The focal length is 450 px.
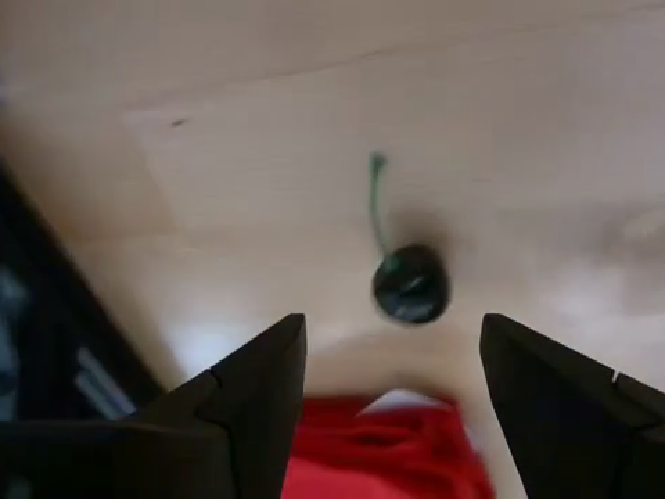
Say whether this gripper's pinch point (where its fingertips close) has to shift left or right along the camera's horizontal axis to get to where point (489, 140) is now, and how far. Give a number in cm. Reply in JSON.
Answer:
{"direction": "right", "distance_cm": 3.2}

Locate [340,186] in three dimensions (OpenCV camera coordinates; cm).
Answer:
(0.2, -2.0, 14.0)

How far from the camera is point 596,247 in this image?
14.0 cm

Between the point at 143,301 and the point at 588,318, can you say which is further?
the point at 143,301

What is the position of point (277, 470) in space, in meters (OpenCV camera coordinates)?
(-0.010, 0.040, 0.080)

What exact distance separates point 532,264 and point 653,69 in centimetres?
6.4

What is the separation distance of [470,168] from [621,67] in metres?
0.043

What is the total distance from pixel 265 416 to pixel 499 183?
9.7 cm

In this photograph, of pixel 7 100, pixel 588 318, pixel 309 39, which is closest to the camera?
pixel 309 39

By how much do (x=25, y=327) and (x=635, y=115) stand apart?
207mm

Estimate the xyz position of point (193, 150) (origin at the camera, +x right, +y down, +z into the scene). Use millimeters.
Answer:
(-43, -30, 139)

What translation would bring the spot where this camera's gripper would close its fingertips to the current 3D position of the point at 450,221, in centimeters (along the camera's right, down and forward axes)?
(2.5, -2.9, 3.3)

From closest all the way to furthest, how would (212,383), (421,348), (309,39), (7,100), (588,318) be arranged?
(212,383) → (309,39) → (7,100) → (588,318) → (421,348)

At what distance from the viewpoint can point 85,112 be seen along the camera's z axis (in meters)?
0.136

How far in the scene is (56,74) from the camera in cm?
13.0

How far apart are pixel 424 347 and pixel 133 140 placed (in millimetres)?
129

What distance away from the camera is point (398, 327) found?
17.4 centimetres

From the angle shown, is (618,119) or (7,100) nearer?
(618,119)

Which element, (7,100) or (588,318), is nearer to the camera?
(7,100)

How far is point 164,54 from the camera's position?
12.2 centimetres

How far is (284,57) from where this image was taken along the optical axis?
0.118 metres

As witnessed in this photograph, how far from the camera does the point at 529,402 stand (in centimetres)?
6.8

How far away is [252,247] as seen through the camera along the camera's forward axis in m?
0.159

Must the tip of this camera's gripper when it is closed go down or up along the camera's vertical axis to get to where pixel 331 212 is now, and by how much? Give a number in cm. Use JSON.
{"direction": "up", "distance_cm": 3.2}

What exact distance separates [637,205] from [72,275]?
0.199 meters

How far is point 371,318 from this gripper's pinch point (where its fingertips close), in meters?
0.064

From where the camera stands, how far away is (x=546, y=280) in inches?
5.93
